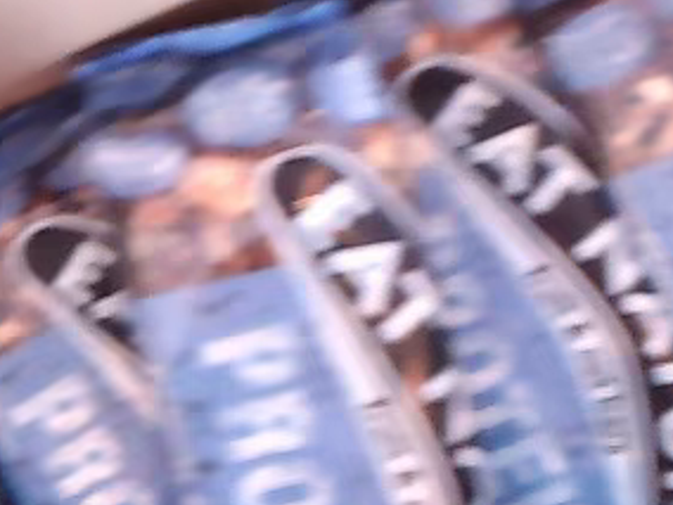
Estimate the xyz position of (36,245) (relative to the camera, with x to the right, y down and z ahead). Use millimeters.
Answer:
(-41, -1, 147)

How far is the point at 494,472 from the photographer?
146 mm

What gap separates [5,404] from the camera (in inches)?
5.77

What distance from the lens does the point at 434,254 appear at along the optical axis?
14.7cm

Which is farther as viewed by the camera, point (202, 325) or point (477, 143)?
point (477, 143)

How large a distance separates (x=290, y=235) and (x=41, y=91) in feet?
0.144

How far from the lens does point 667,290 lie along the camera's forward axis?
0.478ft

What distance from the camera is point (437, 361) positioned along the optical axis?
0.130 meters

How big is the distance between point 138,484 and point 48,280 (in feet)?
0.101

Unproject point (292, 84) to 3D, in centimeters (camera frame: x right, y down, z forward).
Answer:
(-0.5, -2.0, 13.0)

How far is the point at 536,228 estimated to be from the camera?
14.6 cm

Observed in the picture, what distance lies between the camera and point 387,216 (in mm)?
130

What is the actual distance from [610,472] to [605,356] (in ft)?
0.052

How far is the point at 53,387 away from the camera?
14.6 cm

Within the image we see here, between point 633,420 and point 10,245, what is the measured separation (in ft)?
0.289

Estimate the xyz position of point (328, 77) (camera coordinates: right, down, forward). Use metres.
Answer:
(-0.001, -0.021, 0.130)

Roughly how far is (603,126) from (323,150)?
43mm

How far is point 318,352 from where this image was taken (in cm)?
12.7

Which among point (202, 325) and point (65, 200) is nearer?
point (202, 325)

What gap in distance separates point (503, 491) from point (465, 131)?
5.0 centimetres

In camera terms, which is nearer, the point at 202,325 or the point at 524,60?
the point at 202,325
